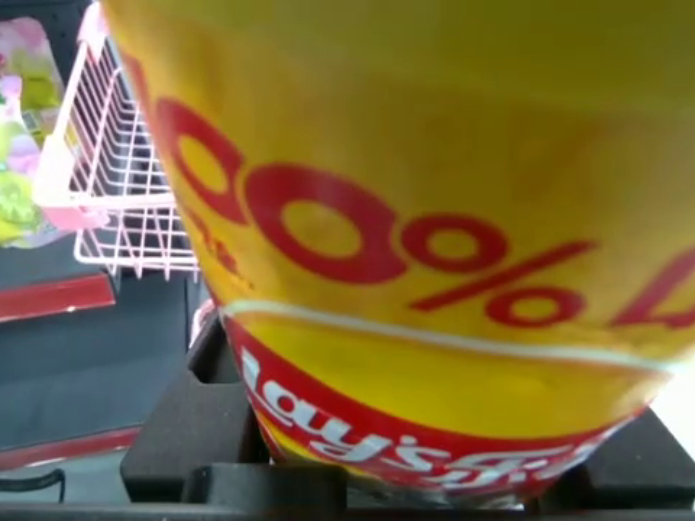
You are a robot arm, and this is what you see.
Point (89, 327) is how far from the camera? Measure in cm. 95.3cm.
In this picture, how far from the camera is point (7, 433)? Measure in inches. 33.1in.
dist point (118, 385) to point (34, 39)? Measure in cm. 61.7cm.
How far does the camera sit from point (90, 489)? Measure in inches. 34.7in.
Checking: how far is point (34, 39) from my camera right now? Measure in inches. 20.7in.
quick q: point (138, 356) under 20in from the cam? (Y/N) N.
